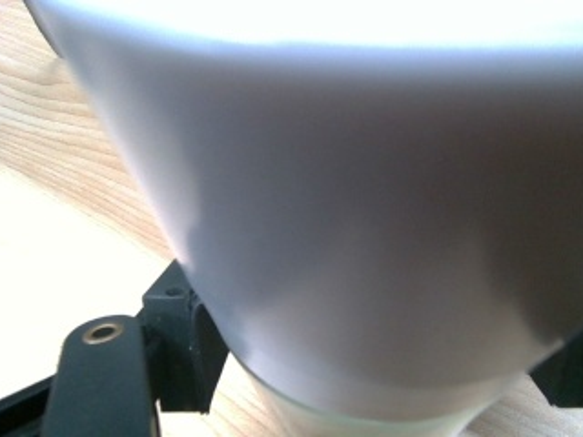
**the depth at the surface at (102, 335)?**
71 mm

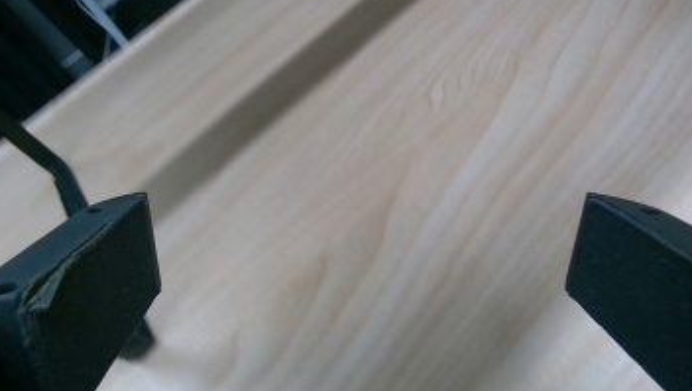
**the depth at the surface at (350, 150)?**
206 mm

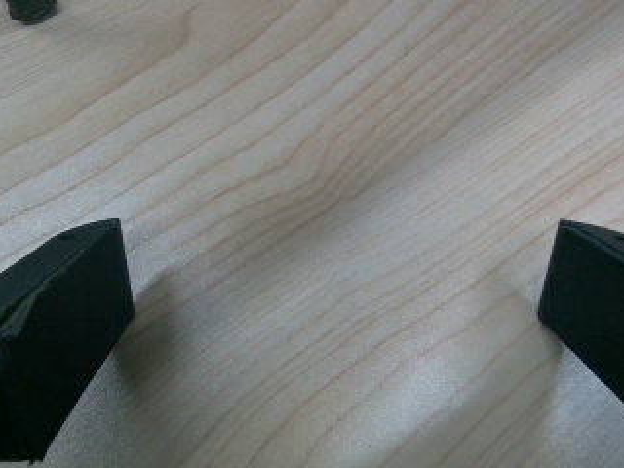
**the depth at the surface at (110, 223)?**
82 mm

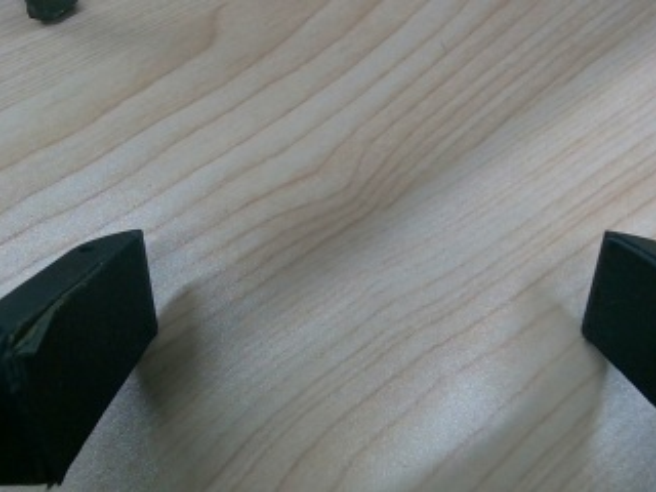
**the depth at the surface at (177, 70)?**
142 mm

